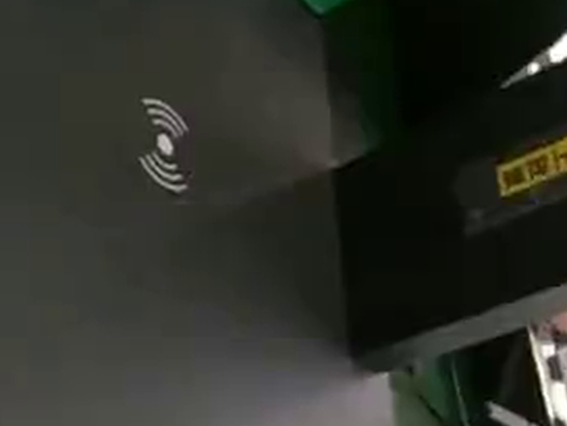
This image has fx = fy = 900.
camera depth of point (414,258): 23.5 inches.
distance camera to point (258,352): 20.1 inches.
point (40,98) depth estimate: 17.4 inches.
estimated 3D distance, point (192,248) to point (179,262): 0.7 inches.
point (179,262) depth: 19.0 inches.
